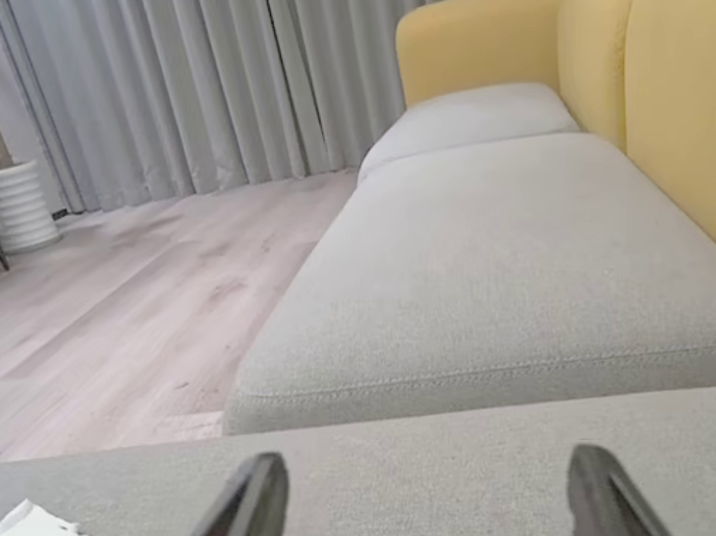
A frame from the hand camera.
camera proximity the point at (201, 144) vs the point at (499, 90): the point at (499, 90)
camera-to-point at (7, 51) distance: 13.1 ft
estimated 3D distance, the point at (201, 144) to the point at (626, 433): 12.5 ft
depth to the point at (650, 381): 1.9 ft
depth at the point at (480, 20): 9.4 ft
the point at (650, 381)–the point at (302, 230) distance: 7.3 ft
